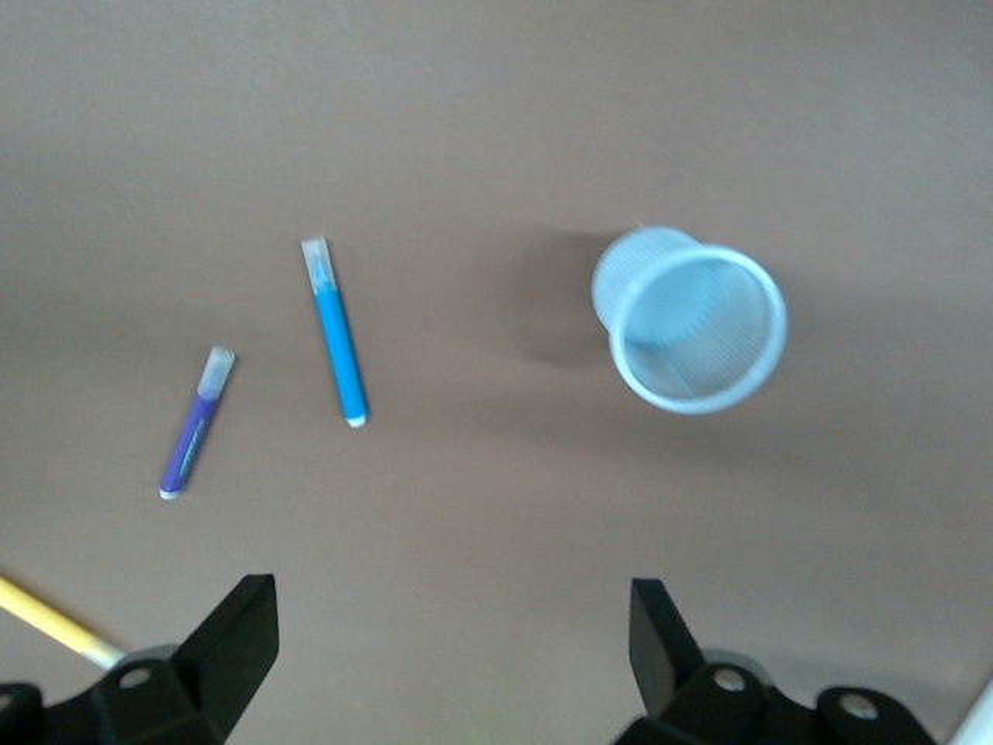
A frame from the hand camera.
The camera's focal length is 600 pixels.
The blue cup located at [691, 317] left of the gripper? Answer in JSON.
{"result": false}
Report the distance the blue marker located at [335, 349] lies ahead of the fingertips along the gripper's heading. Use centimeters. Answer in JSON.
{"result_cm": 26}
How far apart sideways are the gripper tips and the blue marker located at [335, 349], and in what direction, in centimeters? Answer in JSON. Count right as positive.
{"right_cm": -10}
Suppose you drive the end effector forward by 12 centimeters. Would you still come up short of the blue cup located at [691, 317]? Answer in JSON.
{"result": true}
